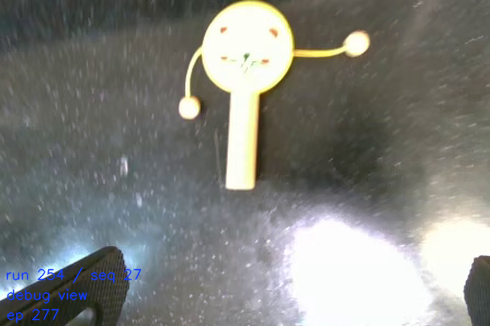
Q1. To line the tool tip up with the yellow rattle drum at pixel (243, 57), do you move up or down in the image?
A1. up

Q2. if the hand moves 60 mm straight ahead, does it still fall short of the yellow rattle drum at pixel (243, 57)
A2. yes

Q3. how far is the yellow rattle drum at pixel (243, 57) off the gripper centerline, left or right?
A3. 31 mm left

